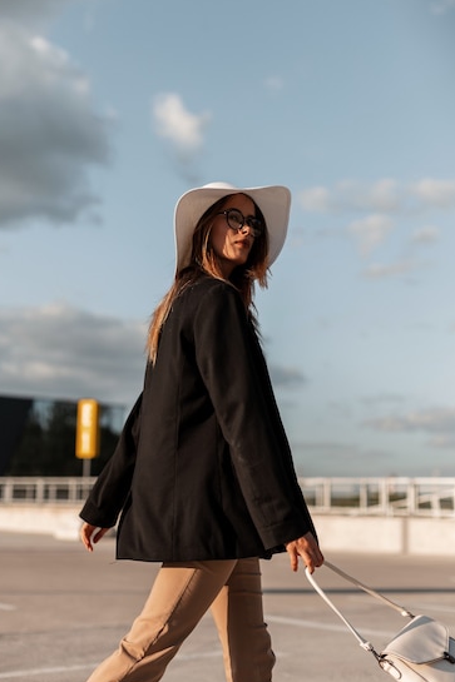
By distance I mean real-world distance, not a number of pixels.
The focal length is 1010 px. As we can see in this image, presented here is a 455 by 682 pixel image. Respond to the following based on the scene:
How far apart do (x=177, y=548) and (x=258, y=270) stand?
103 cm

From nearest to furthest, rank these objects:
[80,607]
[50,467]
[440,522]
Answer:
1. [80,607]
2. [440,522]
3. [50,467]

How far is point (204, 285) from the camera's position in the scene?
309 centimetres

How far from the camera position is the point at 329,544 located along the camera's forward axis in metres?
19.8

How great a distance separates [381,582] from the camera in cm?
1181

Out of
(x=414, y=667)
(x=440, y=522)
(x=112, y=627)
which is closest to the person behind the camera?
(x=414, y=667)

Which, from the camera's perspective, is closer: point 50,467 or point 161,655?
point 161,655

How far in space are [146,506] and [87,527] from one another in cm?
52

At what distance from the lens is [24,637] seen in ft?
22.2

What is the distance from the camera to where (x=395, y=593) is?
10396 millimetres

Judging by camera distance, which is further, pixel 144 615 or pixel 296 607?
pixel 296 607

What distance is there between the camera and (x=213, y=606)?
3.24 metres

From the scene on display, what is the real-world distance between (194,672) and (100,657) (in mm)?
758

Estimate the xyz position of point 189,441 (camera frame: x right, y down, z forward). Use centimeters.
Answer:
(-11, 30, 298)

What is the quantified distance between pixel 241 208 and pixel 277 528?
44.2 inches

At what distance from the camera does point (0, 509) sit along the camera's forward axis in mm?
29831

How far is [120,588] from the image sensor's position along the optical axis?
1060 centimetres

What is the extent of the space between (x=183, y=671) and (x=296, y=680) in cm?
64

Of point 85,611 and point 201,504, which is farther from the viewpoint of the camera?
point 85,611

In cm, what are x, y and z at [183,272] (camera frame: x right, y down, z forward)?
(-14, -23, 333)

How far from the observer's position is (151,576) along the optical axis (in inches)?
491

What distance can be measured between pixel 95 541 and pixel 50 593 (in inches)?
264

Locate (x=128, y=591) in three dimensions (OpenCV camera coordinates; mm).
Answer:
(-1009, 2553, 10323)
